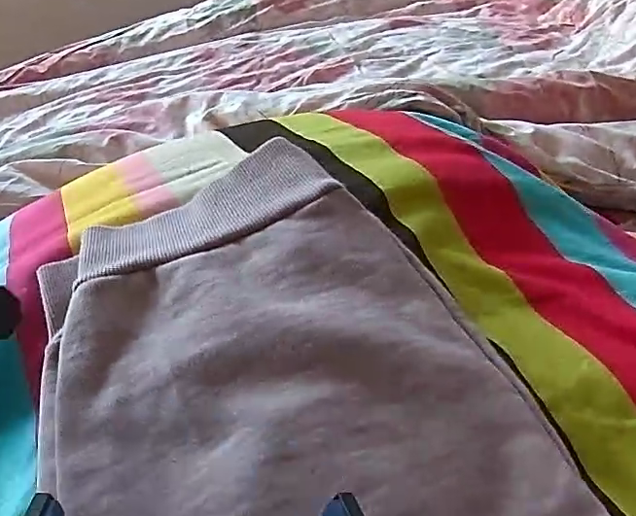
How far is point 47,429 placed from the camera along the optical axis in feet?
0.786

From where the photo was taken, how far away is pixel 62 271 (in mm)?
315

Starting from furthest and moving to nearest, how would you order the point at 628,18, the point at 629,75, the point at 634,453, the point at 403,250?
the point at 628,18, the point at 629,75, the point at 403,250, the point at 634,453

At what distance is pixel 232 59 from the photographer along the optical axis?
1.088 meters

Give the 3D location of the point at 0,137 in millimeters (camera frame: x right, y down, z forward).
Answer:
(-533, -228, 922)

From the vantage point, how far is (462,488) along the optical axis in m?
0.195

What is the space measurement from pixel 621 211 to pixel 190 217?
0.589 metres

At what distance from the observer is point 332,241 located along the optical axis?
28.0 centimetres

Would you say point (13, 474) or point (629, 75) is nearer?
point (13, 474)

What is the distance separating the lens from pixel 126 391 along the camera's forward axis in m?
0.240

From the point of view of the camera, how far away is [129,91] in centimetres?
101.7

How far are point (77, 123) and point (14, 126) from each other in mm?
156

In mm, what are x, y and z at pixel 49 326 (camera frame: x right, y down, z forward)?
(-141, 34, 292)

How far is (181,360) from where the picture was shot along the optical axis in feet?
0.808

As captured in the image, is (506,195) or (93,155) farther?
(93,155)

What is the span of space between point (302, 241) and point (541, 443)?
139 millimetres

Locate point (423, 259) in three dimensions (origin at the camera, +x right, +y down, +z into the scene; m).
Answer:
(0.055, 0.000, 0.309)

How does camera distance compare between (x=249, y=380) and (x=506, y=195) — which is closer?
(x=249, y=380)

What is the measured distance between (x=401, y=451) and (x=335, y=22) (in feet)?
3.986

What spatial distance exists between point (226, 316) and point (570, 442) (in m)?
0.158

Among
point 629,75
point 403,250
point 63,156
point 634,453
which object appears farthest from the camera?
point 629,75

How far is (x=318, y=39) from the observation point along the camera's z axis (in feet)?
3.757

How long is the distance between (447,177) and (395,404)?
0.200 metres
